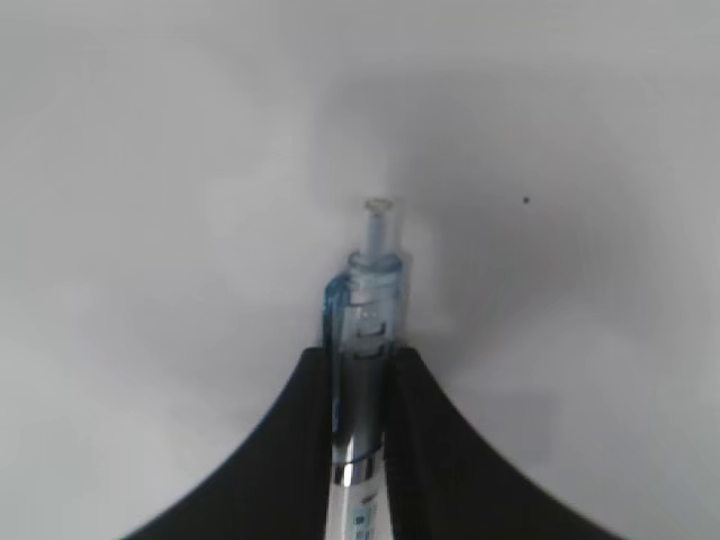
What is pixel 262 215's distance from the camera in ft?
0.37

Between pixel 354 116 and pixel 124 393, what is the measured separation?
0.09 m

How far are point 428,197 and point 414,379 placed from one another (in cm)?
3.5

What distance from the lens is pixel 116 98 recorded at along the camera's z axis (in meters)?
0.11

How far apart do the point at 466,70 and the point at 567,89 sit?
0.02m

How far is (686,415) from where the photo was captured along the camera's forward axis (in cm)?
12.2

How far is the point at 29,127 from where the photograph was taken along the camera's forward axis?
0.11m

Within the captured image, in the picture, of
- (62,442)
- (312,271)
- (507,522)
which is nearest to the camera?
(507,522)

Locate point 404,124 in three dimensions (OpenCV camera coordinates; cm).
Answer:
(0.8, -2.3, 10.3)

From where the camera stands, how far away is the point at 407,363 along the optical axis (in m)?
0.11

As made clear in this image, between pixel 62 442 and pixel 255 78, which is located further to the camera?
pixel 62 442

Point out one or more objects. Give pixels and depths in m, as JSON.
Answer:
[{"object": "pen", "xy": [365, 336], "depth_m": 0.111}]

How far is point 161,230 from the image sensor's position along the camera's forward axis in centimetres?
11.5

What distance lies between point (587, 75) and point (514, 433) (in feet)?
0.26

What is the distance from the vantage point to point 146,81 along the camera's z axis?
104 mm

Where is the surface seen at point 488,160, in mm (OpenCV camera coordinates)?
(24, -17, 105)

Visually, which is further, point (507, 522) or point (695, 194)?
point (695, 194)

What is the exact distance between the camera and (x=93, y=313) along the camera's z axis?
0.407ft
